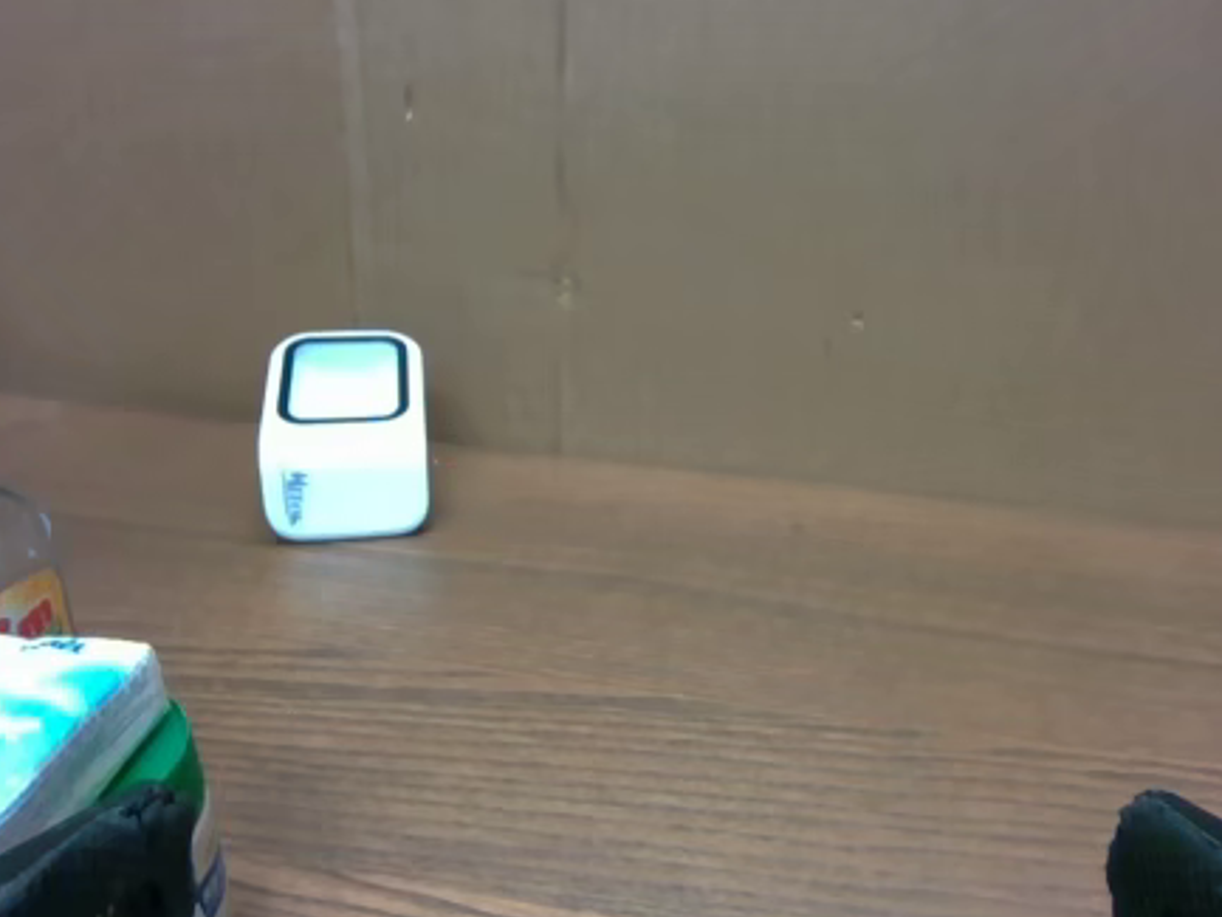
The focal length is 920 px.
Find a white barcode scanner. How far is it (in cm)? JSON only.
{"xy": [340, 433], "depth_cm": 50.8}
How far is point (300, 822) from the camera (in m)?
0.332
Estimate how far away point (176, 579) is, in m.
0.477
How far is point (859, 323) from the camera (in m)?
0.579
